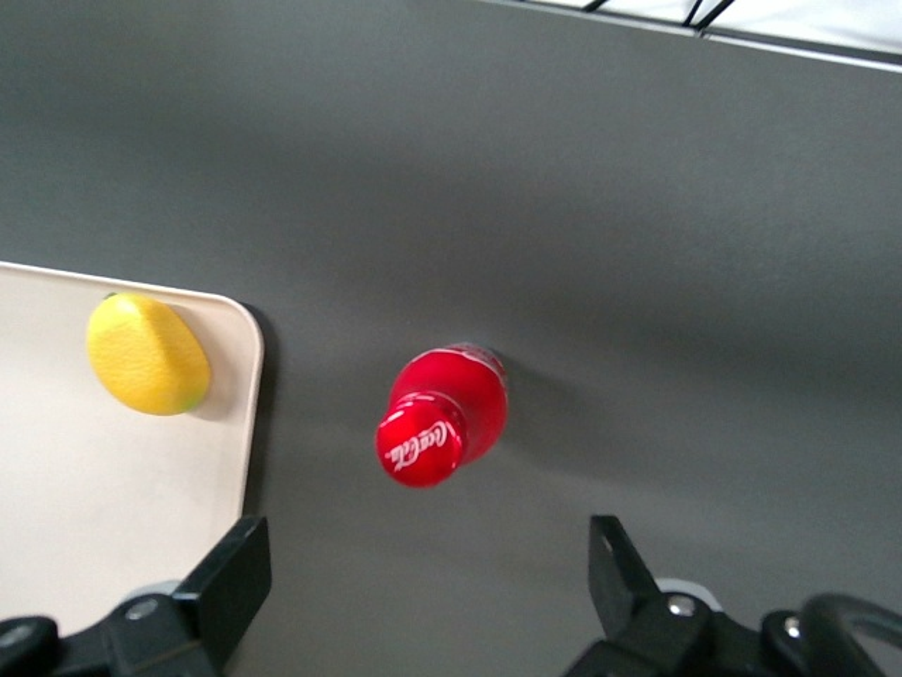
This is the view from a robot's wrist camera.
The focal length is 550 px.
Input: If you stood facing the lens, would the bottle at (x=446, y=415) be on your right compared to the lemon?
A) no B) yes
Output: A
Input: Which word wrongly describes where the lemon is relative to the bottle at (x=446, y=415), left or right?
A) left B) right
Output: B
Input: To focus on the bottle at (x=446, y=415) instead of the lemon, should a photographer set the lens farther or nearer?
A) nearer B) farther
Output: A
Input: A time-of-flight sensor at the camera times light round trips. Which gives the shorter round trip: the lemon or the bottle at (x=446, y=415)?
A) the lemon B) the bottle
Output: B
